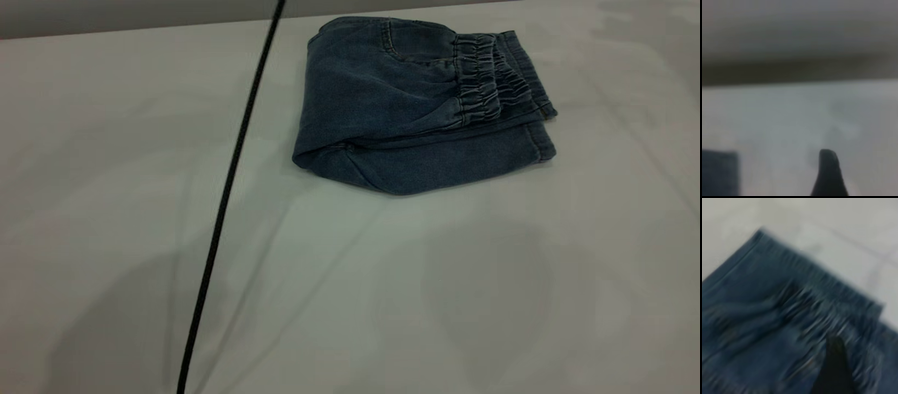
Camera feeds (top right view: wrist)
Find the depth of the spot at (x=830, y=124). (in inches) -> 14.9 inches
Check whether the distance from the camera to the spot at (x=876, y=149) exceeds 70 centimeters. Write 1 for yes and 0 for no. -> 0
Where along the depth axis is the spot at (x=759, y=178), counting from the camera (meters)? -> 0.368 meters
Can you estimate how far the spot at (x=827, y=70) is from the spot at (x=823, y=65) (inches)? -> 0.5 inches
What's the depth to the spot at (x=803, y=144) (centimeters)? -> 37.5 centimeters
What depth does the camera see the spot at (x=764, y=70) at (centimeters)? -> 42.4 centimeters
